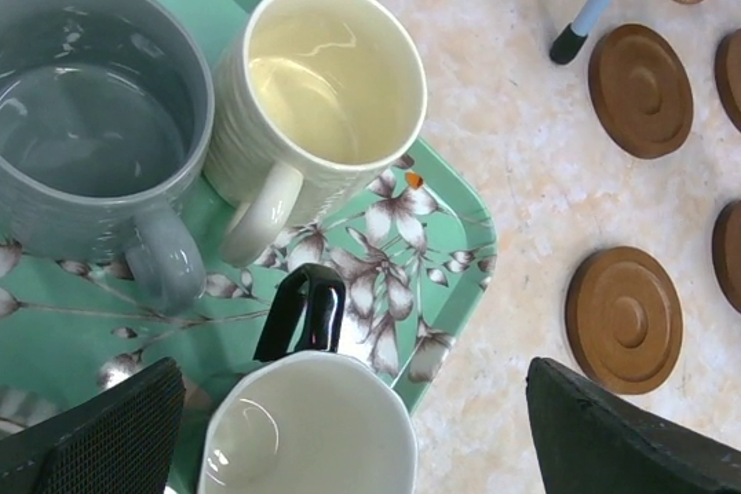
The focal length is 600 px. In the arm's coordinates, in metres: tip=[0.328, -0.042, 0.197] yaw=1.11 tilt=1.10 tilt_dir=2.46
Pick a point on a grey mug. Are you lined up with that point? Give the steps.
Grey mug: pixel (83, 90)
Going straight down, the gripper lands at: (220, 391)
Error right in the picture ≈ -0.077 m
Error up in the picture ≈ 0.145 m
Picture right, in the arm's axes = (cos(yaw), sin(yaw)) = (cos(1.11), sin(1.11)) = (0.445, 0.896)
Picture up, in the arm's axes = (-sin(yaw), cos(yaw)) = (-0.896, 0.445)
Move = error right × picture right + error up × picture up = -0.077 × (0.445, 0.896) + 0.145 × (-0.896, 0.445) = (-0.164, -0.004) m
New position = tip + move = (0.328, -0.042) + (-0.164, -0.004) = (0.164, -0.046) m
Distance to move = √((-0.164)² + (-0.004)²) = 0.164 m
Lined up (within 0.02 m)? 0.164 ≥ 0.02, so no
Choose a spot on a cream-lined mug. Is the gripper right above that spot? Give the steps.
Cream-lined mug: pixel (321, 73)
Going straight down, the gripper lands at: (220, 391)
Error right in the picture ≈ 0.044 m
Error up in the picture ≈ 0.178 m
Picture right, in the arm's axes = (cos(yaw), sin(yaw)) = (cos(1.11), sin(1.11)) = (0.445, 0.896)
Picture up, in the arm's axes = (-sin(yaw), cos(yaw)) = (-0.896, 0.445)
Move = error right × picture right + error up × picture up = 0.044 × (0.445, 0.896) + 0.178 × (-0.896, 0.445) = (-0.140, 0.119) m
New position = tip + move = (0.328, -0.042) + (-0.140, 0.119) = (0.188, 0.077) m
Distance to move = √((-0.140)² + 0.119²) = 0.184 m
Lined up (within 0.02 m)? 0.184 ≥ 0.02, so no
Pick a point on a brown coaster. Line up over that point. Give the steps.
Brown coaster: pixel (638, 80)
Going straight down, the gripper lands at: (220, 391)
Error right in the picture ≈ 0.323 m
Error up in the picture ≈ 0.251 m
Picture right, in the arm's axes = (cos(yaw), sin(yaw)) = (cos(1.11), sin(1.11)) = (0.445, 0.896)
Picture up, in the arm's axes = (-sin(yaw), cos(yaw)) = (-0.896, 0.445)
Move = error right × picture right + error up × picture up = 0.323 × (0.445, 0.896) + 0.251 × (-0.896, 0.445) = (-0.081, 0.401) m
New position = tip + move = (0.328, -0.042) + (-0.081, 0.401) = (0.247, 0.359) m
Distance to move = √((-0.081)² + 0.401²) = 0.409 m
Already lined up (within 0.02 m)? 0.409 ≥ 0.02, so no
